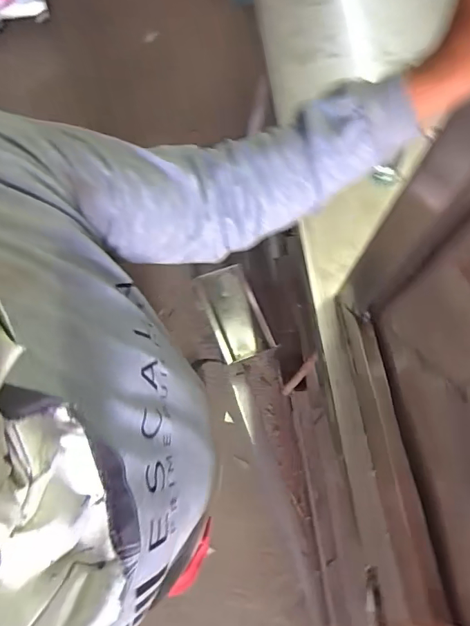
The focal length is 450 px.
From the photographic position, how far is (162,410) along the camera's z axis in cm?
37.6

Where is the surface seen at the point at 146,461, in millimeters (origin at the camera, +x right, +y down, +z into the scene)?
(-65, 110, 334)

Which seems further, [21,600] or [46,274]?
[46,274]

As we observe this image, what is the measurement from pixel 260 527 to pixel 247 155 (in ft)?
4.140

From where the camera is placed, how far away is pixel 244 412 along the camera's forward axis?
1497 millimetres

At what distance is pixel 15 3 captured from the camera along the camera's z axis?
1663 millimetres

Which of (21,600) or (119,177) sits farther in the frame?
(119,177)

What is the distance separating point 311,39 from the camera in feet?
3.585

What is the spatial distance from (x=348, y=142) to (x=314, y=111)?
45mm

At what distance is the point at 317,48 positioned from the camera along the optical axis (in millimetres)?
1084

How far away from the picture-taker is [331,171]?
1.282 ft

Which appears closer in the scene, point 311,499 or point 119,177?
point 119,177

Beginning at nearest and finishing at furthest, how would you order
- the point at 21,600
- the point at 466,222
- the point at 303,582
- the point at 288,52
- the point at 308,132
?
1. the point at 21,600
2. the point at 308,132
3. the point at 466,222
4. the point at 288,52
5. the point at 303,582

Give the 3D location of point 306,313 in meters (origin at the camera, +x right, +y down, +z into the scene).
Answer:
(0.240, 0.001, 1.513)

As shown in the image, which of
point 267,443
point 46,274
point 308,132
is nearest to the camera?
point 46,274

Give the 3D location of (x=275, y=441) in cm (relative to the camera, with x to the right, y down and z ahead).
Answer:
(13.1, 41.5, 146.0)

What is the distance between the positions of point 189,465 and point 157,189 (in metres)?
0.247

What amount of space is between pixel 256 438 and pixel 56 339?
128.1 cm

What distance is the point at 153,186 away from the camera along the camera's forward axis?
372 mm

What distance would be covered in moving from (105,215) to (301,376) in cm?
102.5

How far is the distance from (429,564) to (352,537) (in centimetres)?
56.9

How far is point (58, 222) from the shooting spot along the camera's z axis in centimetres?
29.4

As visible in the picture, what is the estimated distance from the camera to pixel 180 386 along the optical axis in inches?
16.83
